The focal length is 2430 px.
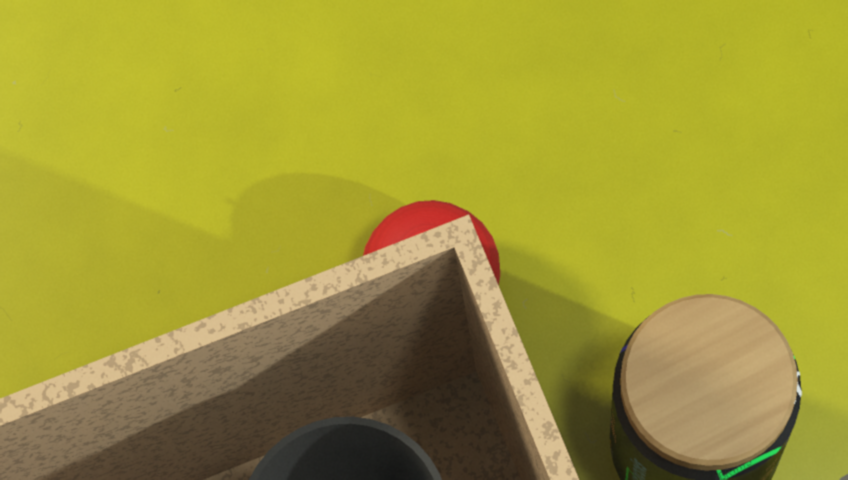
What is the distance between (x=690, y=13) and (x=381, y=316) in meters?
0.291

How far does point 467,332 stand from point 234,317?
0.165 meters

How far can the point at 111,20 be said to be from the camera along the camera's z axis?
48.46 inches

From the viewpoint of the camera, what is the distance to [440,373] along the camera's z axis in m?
1.142

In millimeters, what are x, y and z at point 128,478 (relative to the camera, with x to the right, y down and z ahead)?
(-134, 108, 1102)

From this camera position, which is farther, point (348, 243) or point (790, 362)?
point (348, 243)

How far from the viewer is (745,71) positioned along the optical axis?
47.35 inches

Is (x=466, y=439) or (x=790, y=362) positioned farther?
(x=466, y=439)

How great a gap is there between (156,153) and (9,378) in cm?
13.3

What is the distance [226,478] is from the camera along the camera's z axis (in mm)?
1158

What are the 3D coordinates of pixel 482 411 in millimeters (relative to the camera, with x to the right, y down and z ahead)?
(28, 82, 1160)

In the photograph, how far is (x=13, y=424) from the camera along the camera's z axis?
95.4 cm

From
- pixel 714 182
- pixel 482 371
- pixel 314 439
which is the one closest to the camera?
pixel 314 439

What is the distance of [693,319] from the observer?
3.376 feet

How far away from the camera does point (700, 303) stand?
3.382ft

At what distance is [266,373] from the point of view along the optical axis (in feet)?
3.365

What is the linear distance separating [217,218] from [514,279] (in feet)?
0.492
